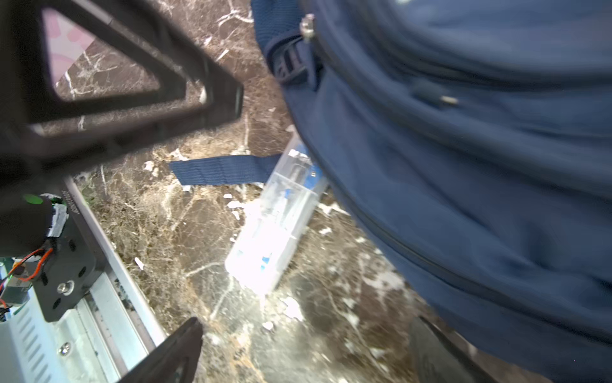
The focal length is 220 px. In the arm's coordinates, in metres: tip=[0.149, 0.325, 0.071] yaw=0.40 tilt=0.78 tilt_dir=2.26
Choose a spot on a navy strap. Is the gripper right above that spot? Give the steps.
Navy strap: pixel (228, 169)
Where the gripper would land: (327, 290)
Offset right in the picture ≈ -0.089 m
Offset up in the picture ≈ 0.096 m
Picture right, in the arm's axes = (cos(yaw), sin(yaw)) = (cos(0.40), sin(0.40)) = (0.921, 0.389)
Picture up, in the arm's axes = (-sin(yaw), cos(yaw)) = (-0.389, 0.921)
Move = offset right × picture right + offset up × picture up = -0.089 × (0.921, 0.389) + 0.096 × (-0.389, 0.921) = (-0.119, 0.054) m
Goal = tip + move = (0.149, 0.325) + (-0.119, 0.054) = (0.030, 0.379) m
Distance to move = √((-0.119)² + 0.054²) = 0.131 m
Lined up (within 0.02 m)? 0.131 ≥ 0.02, so no
